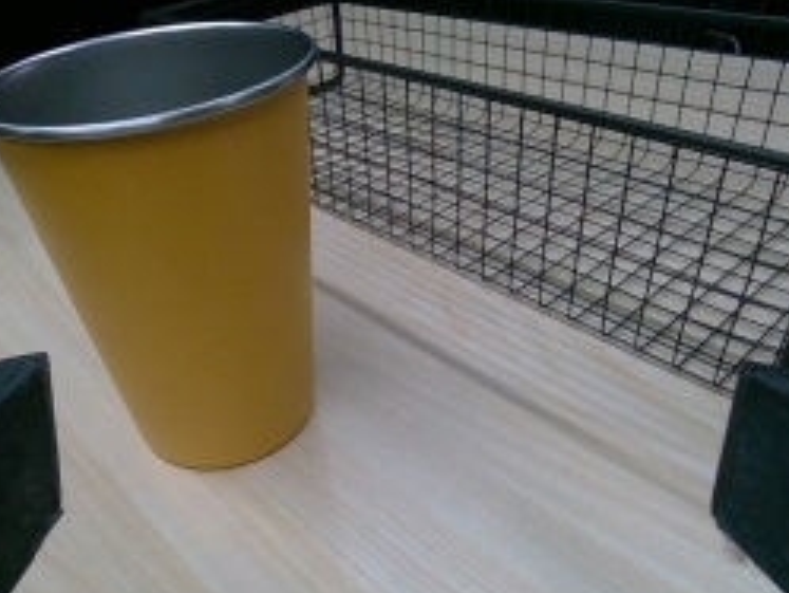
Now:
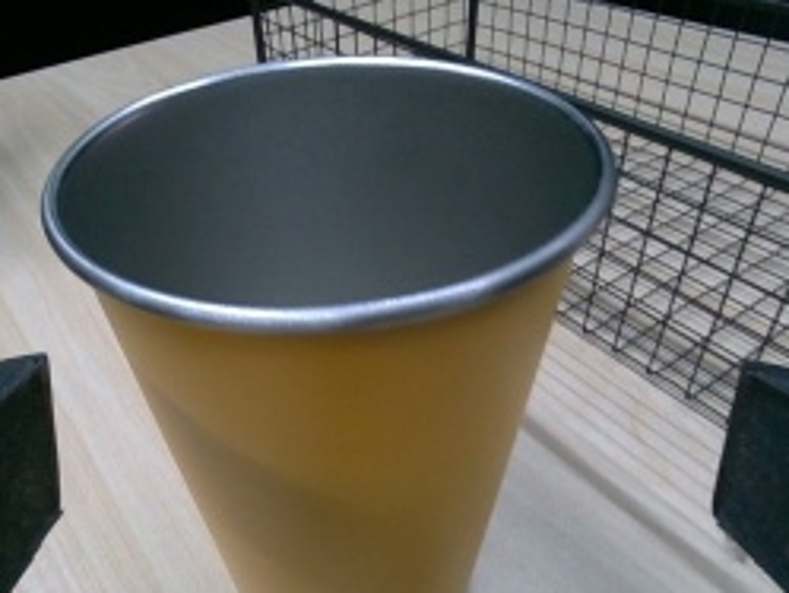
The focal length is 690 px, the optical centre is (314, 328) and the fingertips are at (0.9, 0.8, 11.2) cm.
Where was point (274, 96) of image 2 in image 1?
[127, 56]
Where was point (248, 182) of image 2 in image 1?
[116, 118]
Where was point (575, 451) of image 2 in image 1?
[399, 324]
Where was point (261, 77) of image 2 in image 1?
[116, 42]
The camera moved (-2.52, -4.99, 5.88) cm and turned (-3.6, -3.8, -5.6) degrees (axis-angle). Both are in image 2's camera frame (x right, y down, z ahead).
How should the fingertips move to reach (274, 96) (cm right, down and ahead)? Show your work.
Match in image 1: (127, 56)
Lens distortion: small
With the camera's turn undone = (127, 56) rotated by (3.6, 3.8, 5.6) degrees = (201, -6)
Parallax in y = -6 - 96 = -102 px
Pixels from centre = -6 - 328 = -334 px
Depth = (focal length · move down - pixels from centre · move ahead) / parallax = (690 · (-4.99) - (-334) · 5.88) / (-102) = (-3443.1 - (-1963.92)) / (-102) = -1479.18 / (-102) = 14.5 cm
Right of the camera = (x - centre x) · depth / focal length = (274 - 314) · 14.5 / 690 = -0.8 cm
Down from the camera = (y - centre y) · depth / focal length = (96 - 328) · 14.5 / 690 = -4.9 cm
From the fingertips = (right, down, depth) - fingertips = (-0.8, -4.9, 14.5) - (0.9, 0.8, 11.2) = (-1.7, -5.7, 3.3) cm
Between the fingers? no
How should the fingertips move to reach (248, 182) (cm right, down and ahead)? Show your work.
Match in image 1: (116, 118)
Lens distortion: small
With the camera's turn undone = (116, 118) rotated by (3.6, 3.8, 5.6) degrees = (184, 57)
Parallax in y = 57 - 182 = -125 px
Pixels from centre = 57 - 328 = -271 px
Depth = (focal length · move down - pixels from centre · move ahead) / parallax = (690 · (-4.99) - (-271) · 5.88) / (-125) = (-3443.1 - (-1593.48)) / (-125) = -1849.62 / (-125) = 14.8 cm
Right of the camera = (x - centre x) · depth / focal length = (248 - 314) · 14.8 / 690 = -1.4 cm
Down from the camera = (y - centre y) · depth / focal length = (182 - 328) · 14.8 / 690 = -3.1 cm
From the fingertips = (right, down, depth) - fingertips = (-1.4, -3.1, 14.8) - (0.9, 0.8, 11.2) = (-2.3, -3.9, 3.6) cm
Between the fingers? no
